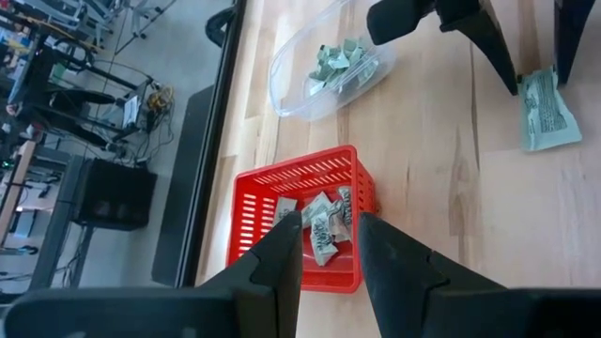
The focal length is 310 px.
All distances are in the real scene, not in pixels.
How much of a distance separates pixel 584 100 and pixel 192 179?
2059mm

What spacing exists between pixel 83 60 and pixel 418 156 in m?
4.042

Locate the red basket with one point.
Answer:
[306, 255]

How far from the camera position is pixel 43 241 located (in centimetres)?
208.7

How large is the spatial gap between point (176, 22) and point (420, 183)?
3.527m

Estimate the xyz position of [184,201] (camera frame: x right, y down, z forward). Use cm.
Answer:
(-79.7, 19.3, 203.3)

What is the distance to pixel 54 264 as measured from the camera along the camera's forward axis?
211.4 cm

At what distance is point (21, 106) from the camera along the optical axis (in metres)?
2.396

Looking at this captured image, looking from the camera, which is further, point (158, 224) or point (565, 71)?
point (158, 224)

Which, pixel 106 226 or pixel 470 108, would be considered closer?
pixel 470 108

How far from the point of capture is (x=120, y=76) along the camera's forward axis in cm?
353.9

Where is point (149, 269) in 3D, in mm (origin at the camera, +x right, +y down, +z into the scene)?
(-1067, 676, 2096)

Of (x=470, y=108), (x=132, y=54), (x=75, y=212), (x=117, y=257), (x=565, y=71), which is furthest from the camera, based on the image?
(x=132, y=54)

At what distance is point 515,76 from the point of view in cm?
21.9

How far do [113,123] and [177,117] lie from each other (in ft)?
4.103

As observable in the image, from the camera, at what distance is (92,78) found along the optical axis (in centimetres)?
377.9

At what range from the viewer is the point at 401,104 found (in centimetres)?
28.8

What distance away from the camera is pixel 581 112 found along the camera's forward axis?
0.653 feet
